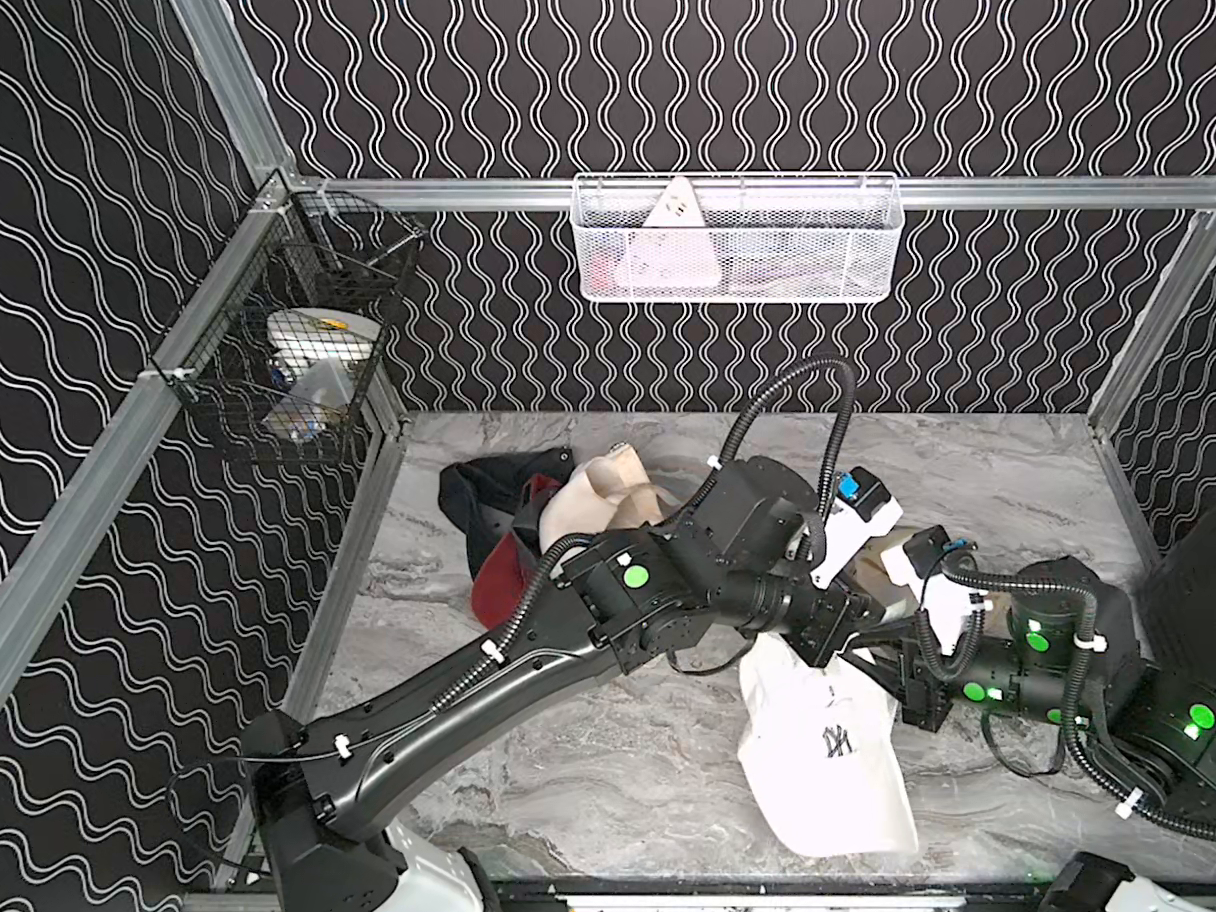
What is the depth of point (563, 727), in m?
0.902
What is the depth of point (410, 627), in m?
0.994
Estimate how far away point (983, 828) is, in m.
0.833
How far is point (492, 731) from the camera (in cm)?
44.2
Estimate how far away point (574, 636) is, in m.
0.446
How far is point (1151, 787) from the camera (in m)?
0.466
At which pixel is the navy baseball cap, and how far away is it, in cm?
(490, 491), 99.6 cm
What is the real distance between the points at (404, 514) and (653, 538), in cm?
71.2
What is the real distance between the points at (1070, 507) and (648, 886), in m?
0.799
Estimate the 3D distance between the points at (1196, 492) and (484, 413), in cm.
108.3
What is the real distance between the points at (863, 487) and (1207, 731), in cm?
26.7
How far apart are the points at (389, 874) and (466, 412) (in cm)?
90.9
